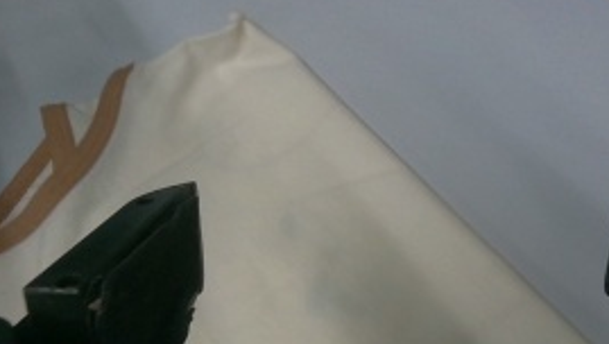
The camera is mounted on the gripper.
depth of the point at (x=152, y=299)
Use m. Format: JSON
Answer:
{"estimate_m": 0.077}
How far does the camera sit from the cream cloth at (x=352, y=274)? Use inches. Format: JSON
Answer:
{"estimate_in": 7.4}
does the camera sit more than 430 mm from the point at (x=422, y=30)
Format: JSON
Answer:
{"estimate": false}
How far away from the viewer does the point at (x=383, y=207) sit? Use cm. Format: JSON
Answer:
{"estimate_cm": 19.9}
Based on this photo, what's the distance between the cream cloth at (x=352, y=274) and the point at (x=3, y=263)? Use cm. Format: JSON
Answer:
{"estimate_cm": 15.1}
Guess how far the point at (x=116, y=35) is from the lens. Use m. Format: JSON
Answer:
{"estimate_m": 0.289}
